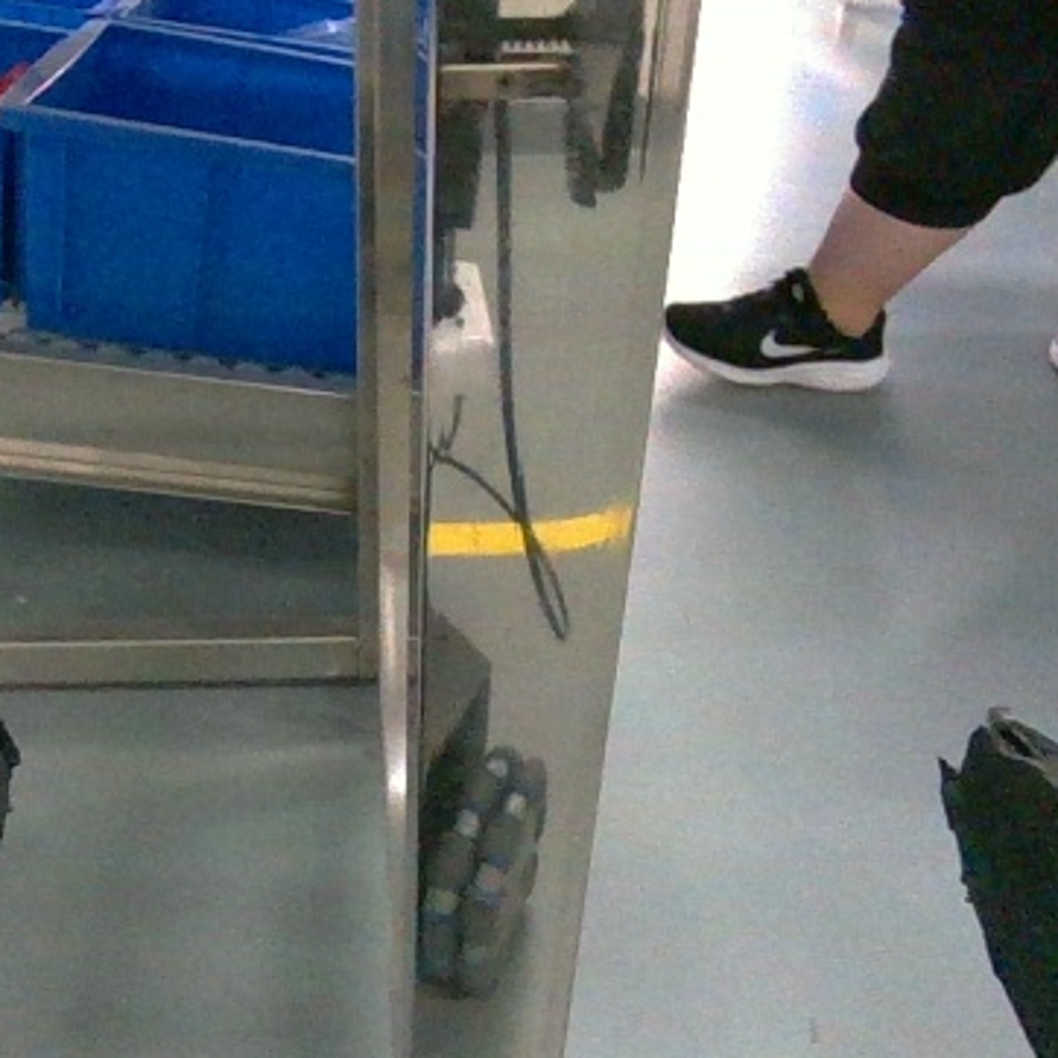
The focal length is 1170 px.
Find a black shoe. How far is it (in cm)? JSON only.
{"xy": [773, 334], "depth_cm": 146.3}
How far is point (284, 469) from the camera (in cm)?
90.6
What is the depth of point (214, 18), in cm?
143.8
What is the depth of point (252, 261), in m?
0.867
